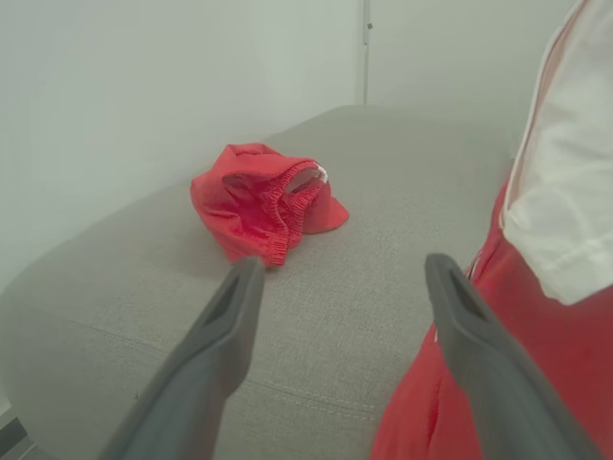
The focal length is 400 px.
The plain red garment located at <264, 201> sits 41.3 centimeters from the camera.
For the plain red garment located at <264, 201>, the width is 12.7 centimeters.
